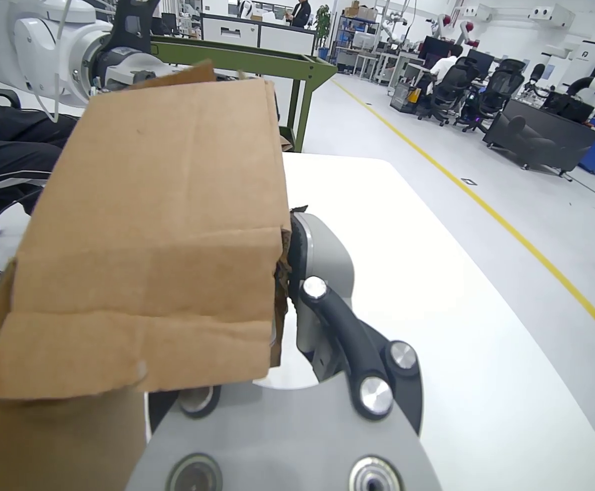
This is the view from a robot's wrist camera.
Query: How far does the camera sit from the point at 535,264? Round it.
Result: 1.51 m.
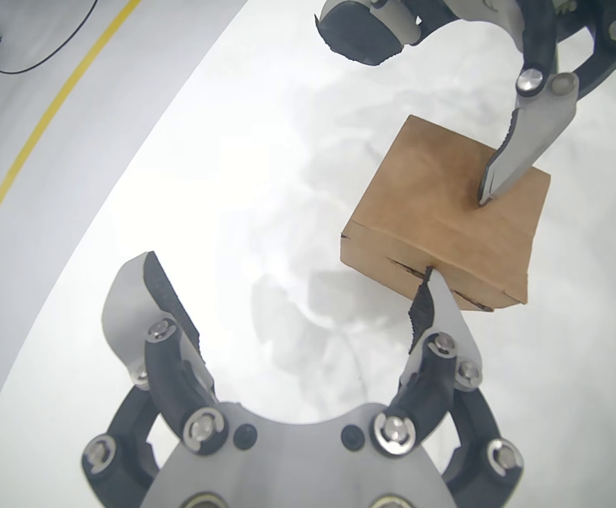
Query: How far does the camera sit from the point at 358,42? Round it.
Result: 0.16 m.
